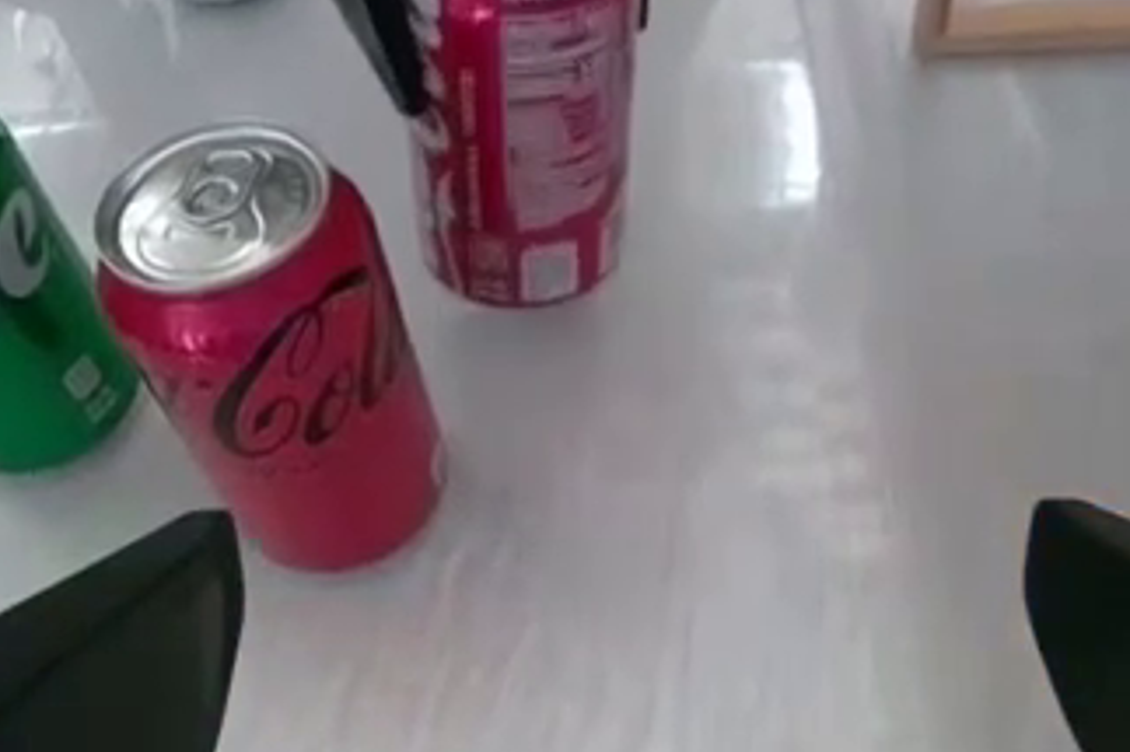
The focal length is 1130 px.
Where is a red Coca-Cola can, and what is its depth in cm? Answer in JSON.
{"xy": [250, 309], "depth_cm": 24.5}
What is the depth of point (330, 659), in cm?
31.9
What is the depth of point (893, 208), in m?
0.401
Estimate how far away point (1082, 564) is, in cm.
9.6
